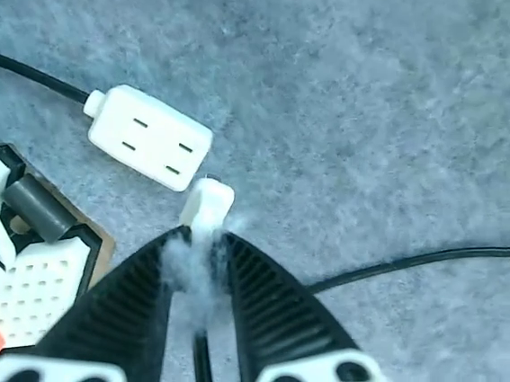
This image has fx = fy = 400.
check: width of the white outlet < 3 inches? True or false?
true

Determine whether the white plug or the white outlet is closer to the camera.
the white plug

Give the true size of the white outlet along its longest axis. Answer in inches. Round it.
2 inches

